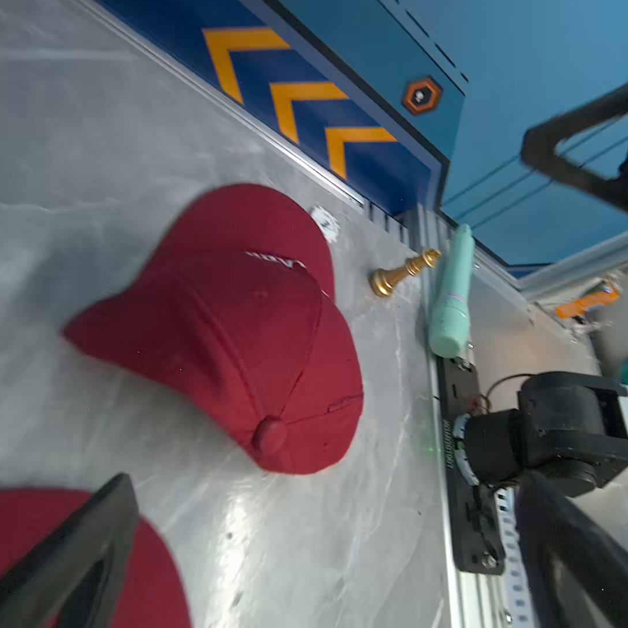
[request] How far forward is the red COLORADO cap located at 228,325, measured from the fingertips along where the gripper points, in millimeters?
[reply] 88
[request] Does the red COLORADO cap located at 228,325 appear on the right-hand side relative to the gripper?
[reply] Nope
